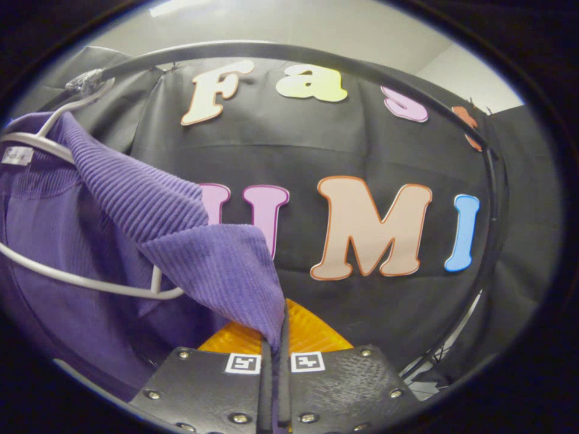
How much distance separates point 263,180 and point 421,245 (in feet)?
1.729

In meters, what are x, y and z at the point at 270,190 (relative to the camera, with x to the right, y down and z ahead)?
(-0.051, -0.080, 0.510)

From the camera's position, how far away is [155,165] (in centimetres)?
54.2

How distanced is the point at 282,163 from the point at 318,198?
0.473 feet

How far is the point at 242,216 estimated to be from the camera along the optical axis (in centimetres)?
52.2

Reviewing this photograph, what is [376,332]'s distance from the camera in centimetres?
50.1

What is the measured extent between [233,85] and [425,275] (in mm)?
1021

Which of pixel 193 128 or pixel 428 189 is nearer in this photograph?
pixel 428 189

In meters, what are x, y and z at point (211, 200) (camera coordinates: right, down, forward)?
(-0.225, -0.056, 0.524)

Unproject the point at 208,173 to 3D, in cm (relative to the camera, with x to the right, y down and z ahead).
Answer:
(-24.1, -15.2, 52.8)

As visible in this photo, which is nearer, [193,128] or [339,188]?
[339,188]

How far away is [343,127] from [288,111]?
17.7cm

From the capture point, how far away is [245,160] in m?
0.519

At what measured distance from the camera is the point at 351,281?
1.674 feet

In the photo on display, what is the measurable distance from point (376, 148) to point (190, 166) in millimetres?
572

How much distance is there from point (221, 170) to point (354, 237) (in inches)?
17.15

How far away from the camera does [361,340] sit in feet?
1.644

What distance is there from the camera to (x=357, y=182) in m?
0.463

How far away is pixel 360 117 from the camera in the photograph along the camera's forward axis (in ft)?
1.628

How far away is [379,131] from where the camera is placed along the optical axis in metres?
0.497

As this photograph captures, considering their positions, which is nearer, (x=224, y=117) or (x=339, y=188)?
(x=339, y=188)
